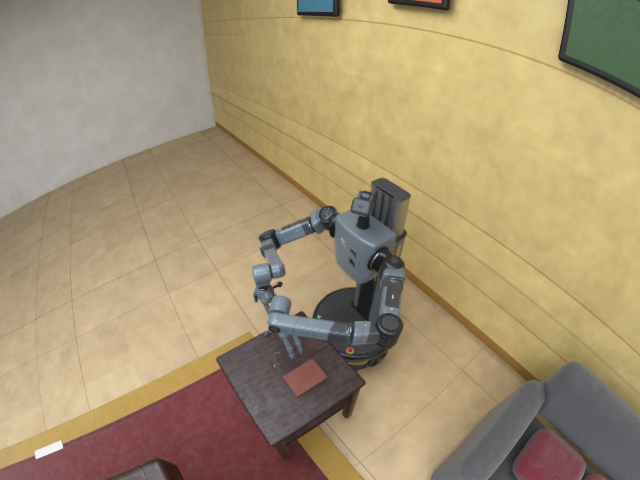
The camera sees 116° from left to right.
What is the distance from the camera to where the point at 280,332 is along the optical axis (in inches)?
45.07

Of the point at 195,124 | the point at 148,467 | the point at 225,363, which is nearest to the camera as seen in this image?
the point at 148,467

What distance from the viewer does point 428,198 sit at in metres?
2.141

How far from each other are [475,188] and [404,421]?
1.558 m

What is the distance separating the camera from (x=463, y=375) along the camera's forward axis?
78.80 inches

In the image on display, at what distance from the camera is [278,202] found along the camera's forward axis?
11.686 ft

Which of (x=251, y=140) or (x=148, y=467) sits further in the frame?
(x=251, y=140)

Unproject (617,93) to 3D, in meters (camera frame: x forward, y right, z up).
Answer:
(0.842, 1.313, 0.647)

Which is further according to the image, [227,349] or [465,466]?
[227,349]

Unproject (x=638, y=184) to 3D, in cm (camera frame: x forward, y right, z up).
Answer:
(90.9, 146.7, 25.6)

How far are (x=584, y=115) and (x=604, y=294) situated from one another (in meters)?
0.961

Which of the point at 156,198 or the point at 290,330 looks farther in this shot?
the point at 156,198

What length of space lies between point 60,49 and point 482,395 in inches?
253.71

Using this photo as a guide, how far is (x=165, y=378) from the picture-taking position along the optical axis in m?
1.950

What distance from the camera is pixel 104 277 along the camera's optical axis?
2.657 meters

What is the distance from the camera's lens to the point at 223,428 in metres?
1.718

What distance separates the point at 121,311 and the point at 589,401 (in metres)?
3.388

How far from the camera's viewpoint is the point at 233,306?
8.147 ft

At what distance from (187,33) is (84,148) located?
8.332ft

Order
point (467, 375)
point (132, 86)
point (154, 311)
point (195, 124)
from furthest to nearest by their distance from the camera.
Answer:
point (195, 124)
point (132, 86)
point (154, 311)
point (467, 375)

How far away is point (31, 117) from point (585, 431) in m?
6.883

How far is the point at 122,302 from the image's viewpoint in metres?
2.449

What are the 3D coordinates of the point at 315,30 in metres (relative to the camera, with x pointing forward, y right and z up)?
(2.284, -0.038, 1.782)
